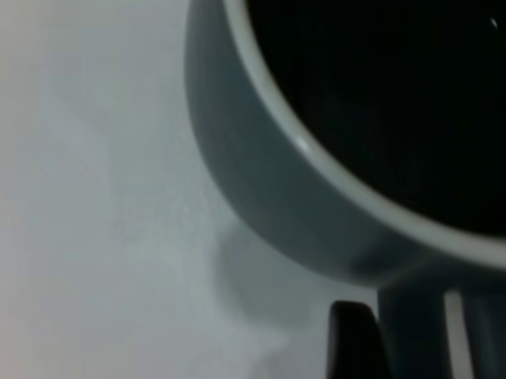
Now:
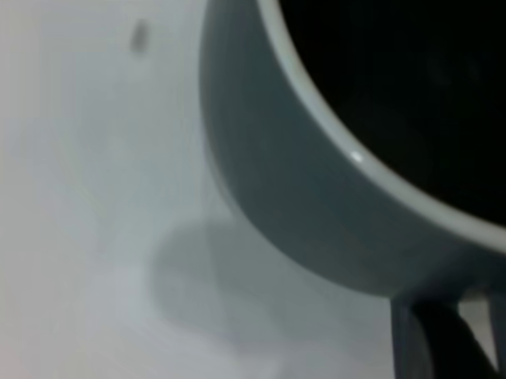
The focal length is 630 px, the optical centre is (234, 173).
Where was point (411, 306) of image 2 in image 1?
on the gripper
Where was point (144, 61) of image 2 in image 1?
out of view
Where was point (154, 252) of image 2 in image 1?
out of view
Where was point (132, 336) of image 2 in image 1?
out of view
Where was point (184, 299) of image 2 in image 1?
out of view
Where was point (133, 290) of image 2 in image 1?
out of view
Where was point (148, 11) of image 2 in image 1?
out of view
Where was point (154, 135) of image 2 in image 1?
out of view
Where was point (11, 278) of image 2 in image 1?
out of view
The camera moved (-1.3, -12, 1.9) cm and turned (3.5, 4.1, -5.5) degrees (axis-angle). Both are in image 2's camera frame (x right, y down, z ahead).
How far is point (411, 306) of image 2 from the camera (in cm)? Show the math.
Match in image 1: it moves with the camera, so can't triangulate
Estimated depth ≈ 12.3 cm
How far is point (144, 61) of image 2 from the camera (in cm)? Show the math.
Match in image 1: out of view, so can't triangulate
Estimated depth ≈ 18.8 cm
